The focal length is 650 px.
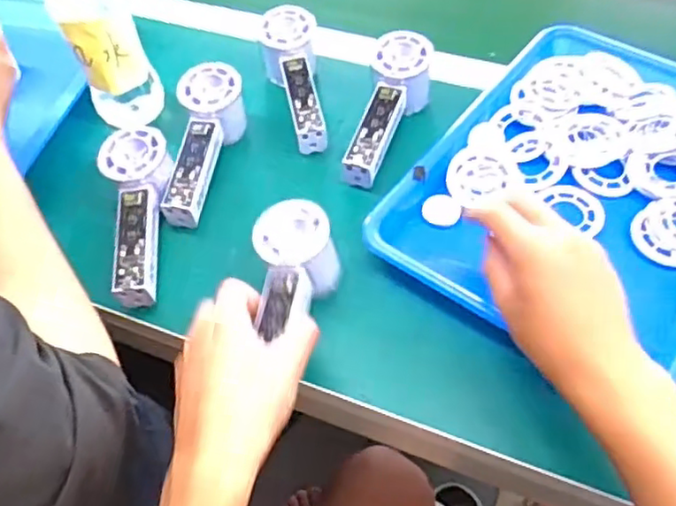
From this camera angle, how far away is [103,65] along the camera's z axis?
57.0cm

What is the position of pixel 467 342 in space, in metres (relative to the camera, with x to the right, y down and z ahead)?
(0.097, 0.067, 0.484)

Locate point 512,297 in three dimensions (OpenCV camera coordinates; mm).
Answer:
(108, 27, 398)

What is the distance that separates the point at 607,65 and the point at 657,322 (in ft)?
0.856

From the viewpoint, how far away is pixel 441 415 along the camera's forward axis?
1.493 feet

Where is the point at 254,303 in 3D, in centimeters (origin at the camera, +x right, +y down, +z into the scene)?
(-5.8, 3.5, 44.9)

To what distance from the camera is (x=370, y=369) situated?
1.578ft

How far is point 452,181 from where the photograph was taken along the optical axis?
547 mm

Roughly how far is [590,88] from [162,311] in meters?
0.432

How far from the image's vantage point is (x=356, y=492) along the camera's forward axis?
644mm

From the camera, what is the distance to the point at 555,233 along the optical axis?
1.273ft

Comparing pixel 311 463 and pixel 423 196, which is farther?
pixel 311 463

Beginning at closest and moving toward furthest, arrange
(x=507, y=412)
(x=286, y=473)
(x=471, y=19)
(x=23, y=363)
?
(x=23, y=363)
(x=507, y=412)
(x=286, y=473)
(x=471, y=19)

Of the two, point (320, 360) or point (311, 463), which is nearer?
point (320, 360)

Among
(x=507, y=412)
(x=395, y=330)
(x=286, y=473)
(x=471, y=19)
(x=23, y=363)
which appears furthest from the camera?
(x=471, y=19)

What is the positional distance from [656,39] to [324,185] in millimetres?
937

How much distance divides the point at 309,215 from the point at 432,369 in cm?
14.6

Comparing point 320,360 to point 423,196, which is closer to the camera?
point 320,360

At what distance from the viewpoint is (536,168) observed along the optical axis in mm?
551

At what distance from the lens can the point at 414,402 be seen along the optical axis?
46.4 centimetres

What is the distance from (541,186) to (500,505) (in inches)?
28.17

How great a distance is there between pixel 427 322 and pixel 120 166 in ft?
0.919

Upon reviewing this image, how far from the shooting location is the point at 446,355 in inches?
18.95
